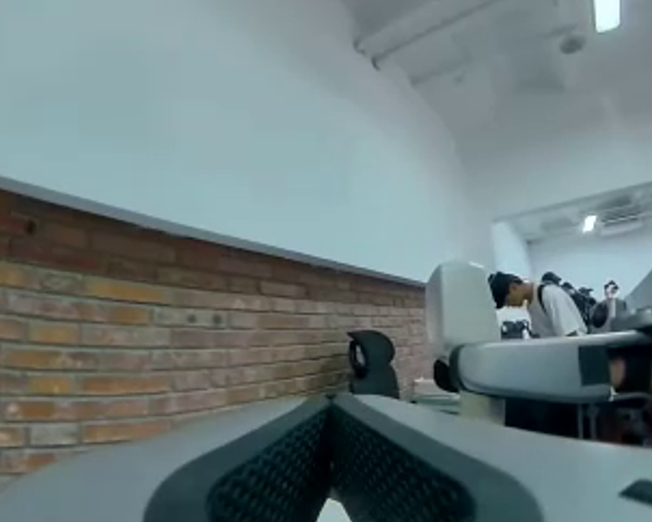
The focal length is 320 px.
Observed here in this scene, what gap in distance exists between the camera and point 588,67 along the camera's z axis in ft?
6.90

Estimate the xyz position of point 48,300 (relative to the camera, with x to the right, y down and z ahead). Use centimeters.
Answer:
(-62.8, 10.1, 60.8)

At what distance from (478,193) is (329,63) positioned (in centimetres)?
209.2

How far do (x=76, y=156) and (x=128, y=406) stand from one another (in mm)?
606

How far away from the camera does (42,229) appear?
0.61 m

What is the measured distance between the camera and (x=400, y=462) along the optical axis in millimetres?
77

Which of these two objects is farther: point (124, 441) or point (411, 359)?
point (411, 359)

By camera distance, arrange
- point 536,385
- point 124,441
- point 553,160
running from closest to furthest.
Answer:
point 536,385 < point 124,441 < point 553,160

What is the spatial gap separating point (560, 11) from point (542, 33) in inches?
8.57

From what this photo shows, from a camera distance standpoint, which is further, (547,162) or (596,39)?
(547,162)

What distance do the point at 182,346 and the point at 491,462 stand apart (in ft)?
3.04

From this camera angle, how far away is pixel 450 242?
2348mm

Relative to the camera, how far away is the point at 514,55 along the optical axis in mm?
2108

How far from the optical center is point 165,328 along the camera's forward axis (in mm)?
827

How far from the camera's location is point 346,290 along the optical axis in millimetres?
1493

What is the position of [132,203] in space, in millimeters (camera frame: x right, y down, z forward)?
(-440, -126, 669)

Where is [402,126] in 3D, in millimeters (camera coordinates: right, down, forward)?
(511, -890, 2017)

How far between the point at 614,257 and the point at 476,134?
4668mm

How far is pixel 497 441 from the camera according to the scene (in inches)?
2.97

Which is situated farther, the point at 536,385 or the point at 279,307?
the point at 279,307

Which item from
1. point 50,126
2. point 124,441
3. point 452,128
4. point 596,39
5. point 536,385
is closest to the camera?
point 536,385

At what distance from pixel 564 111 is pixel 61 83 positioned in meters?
3.55

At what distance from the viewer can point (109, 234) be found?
2.424 ft
